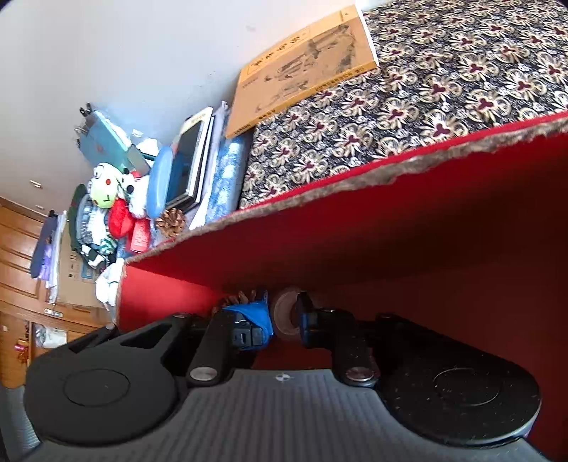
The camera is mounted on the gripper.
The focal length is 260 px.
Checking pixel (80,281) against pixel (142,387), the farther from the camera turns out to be pixel (80,281).
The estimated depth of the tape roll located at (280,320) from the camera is 19.6cm.
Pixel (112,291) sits 56.8cm from the camera.
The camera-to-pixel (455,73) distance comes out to 17.1cm.
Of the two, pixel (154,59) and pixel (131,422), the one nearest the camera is pixel (131,422).
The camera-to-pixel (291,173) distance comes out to 27.0cm.
